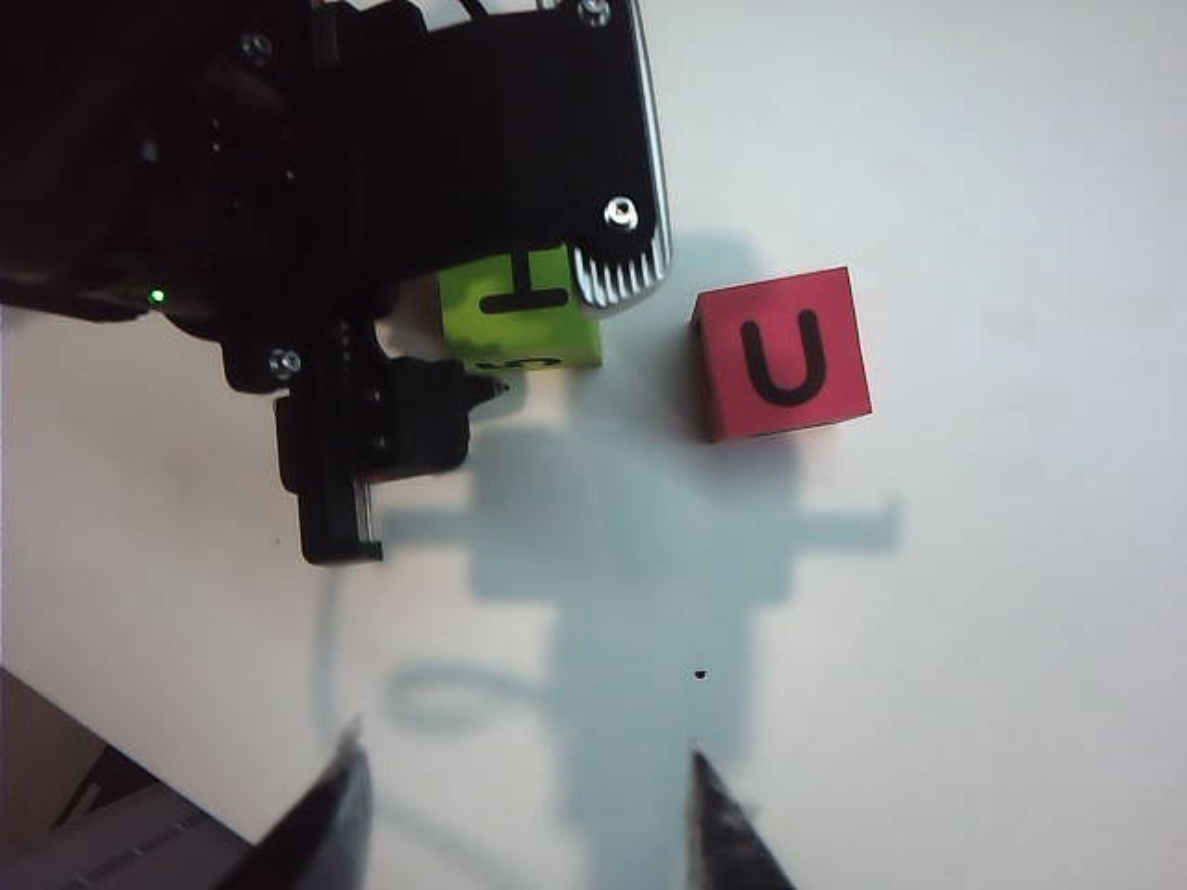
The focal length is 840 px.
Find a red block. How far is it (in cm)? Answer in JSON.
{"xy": [781, 347], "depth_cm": 28.3}
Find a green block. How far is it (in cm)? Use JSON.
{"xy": [512, 316], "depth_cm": 29.1}
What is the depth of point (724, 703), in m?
0.330
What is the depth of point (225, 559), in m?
0.342
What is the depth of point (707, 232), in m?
0.338
